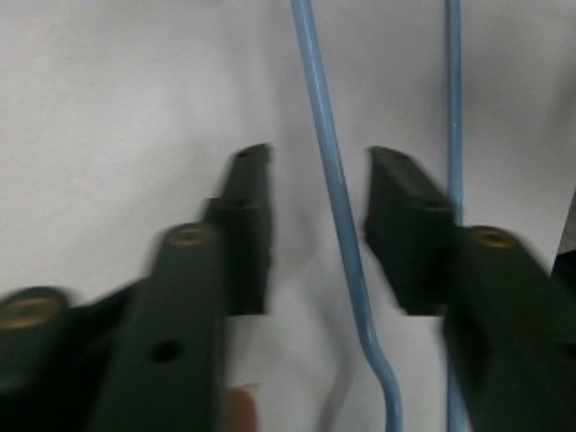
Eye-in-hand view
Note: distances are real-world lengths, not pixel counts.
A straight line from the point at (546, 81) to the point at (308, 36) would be 12.6 cm long.
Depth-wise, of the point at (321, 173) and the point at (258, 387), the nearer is the point at (258, 387).
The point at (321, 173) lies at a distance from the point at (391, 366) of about 6.2 cm.
